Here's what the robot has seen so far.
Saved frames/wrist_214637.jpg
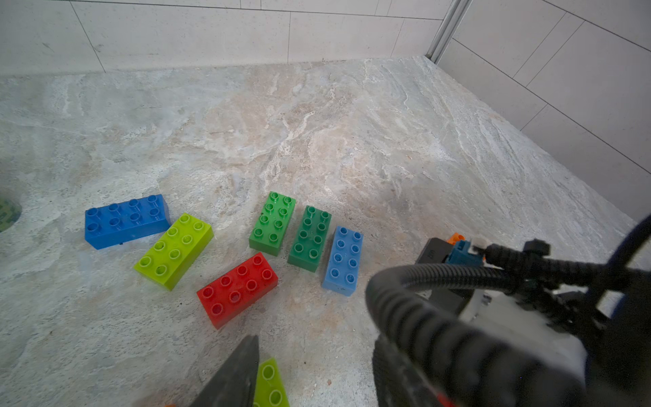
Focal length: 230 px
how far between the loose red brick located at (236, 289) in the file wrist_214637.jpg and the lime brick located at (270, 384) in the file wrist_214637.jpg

about 7.3 centimeters

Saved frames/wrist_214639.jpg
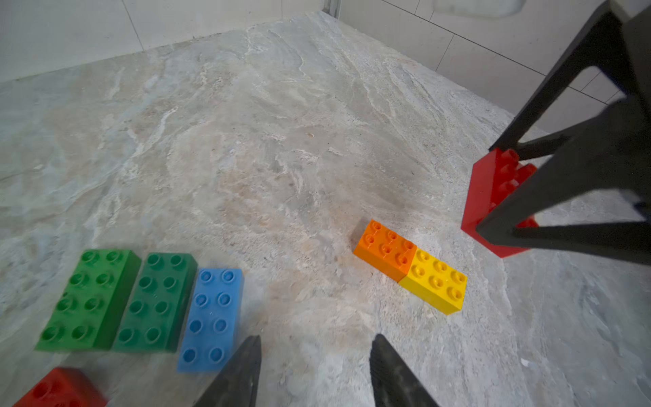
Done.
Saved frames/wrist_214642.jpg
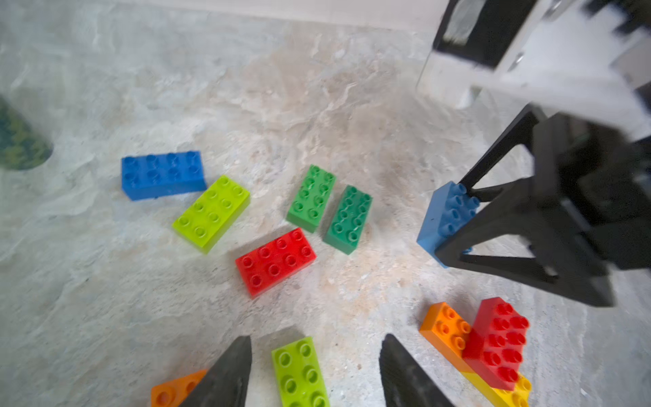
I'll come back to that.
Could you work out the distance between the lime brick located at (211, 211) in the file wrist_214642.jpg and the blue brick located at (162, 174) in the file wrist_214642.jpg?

about 5.5 centimeters

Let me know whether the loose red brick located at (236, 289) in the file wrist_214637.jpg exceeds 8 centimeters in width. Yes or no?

no

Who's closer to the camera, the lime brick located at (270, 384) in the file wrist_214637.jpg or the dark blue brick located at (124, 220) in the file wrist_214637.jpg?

the lime brick

